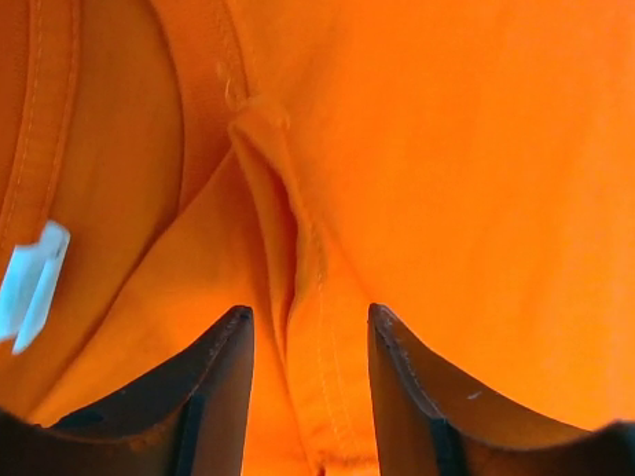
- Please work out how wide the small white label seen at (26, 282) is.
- Just about 1.3 centimeters.
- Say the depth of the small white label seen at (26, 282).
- About 14.3 centimeters from the camera.
